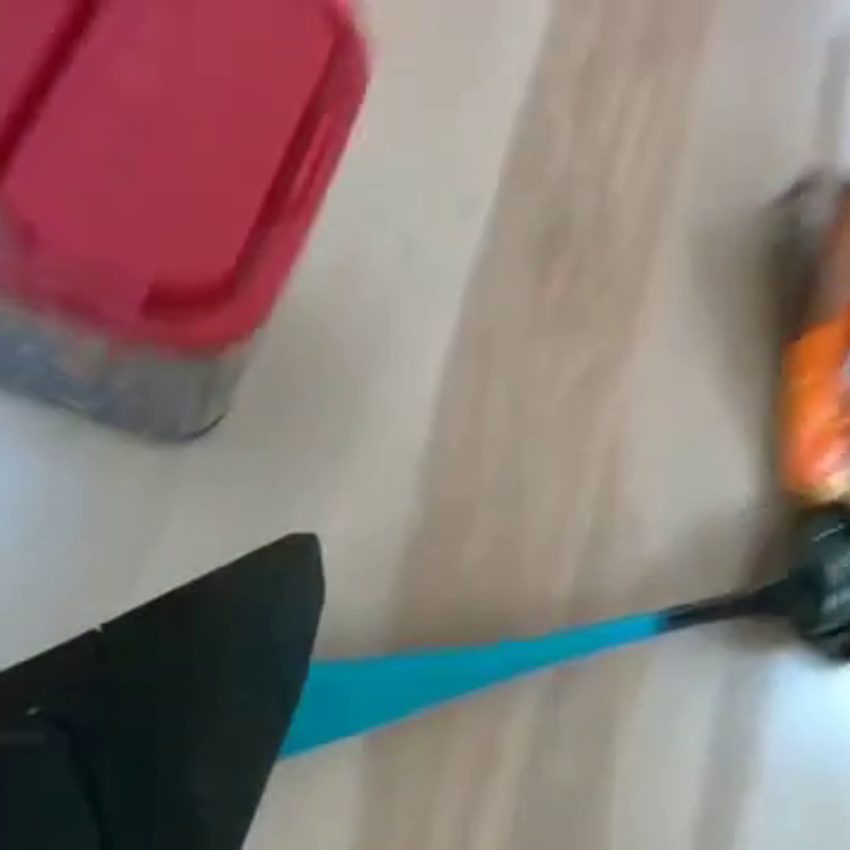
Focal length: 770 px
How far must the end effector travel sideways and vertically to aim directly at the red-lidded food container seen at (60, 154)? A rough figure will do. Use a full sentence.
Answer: Lining the jaws up with the red-lidded food container seen at (60, 154) requires a translation of 6 cm to the left and 6 cm up.
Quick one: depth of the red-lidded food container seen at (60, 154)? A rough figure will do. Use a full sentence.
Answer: Looking through the camera, the red-lidded food container seen at (60, 154) is about 7 cm away.
